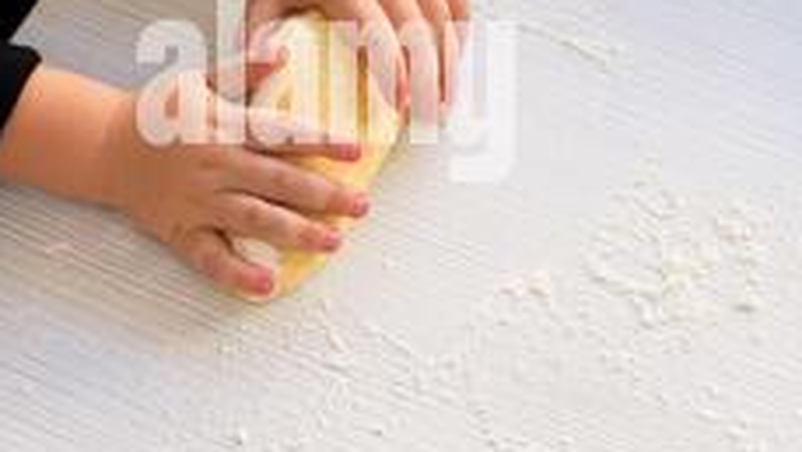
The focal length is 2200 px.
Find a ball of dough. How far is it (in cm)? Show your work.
Pixel: (334, 110)
Opposite edges: (288, 292), (341, 26)
Size in pixels = sqrt((341 - 288)^2 + (292 - 26)^2) = 271 px
Physical size ≈ 11.4 cm
Distance = focal length * physical size / size in pixels = 2200 * 11.4 / 271 = 92.5 cm
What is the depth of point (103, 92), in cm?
94.5
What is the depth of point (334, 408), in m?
0.861
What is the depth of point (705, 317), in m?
0.871
